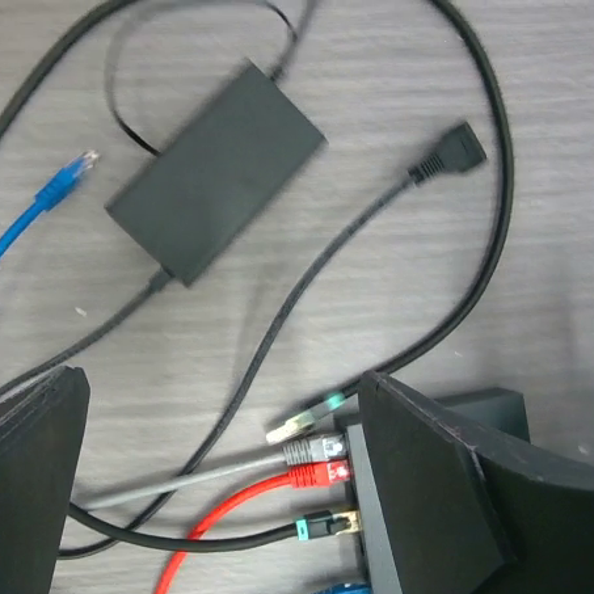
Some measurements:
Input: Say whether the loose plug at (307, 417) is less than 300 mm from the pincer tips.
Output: yes
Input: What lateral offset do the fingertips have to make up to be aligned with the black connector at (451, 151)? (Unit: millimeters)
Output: 127 mm to the right or so.
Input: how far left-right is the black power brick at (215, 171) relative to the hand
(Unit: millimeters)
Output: 6 mm to the left or so.
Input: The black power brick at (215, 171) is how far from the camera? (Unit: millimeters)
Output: The camera is 256 mm from the black power brick at (215, 171).
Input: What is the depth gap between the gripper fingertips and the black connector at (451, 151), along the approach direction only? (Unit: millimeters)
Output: 174 mm ahead.
